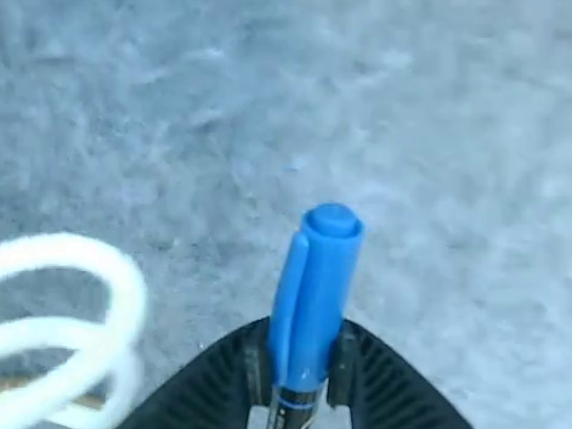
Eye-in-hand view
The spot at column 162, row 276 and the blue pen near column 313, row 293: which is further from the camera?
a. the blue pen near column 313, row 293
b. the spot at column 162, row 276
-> b
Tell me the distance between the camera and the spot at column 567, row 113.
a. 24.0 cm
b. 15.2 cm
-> b
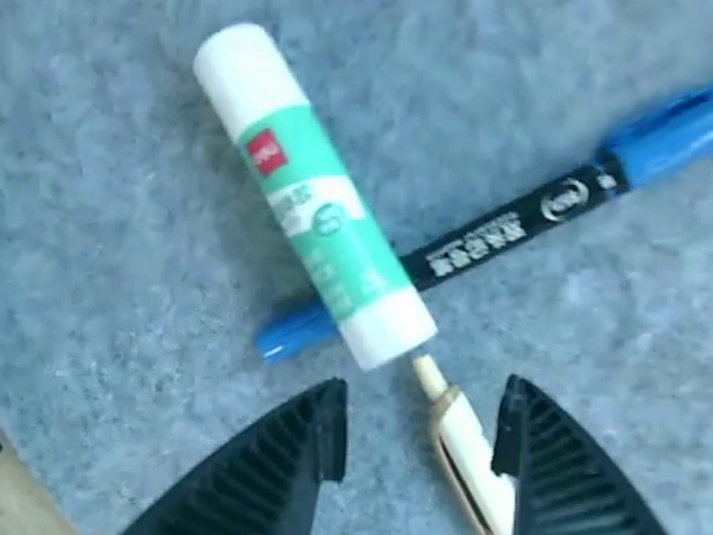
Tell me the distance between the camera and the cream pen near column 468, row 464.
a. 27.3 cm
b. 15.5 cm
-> b
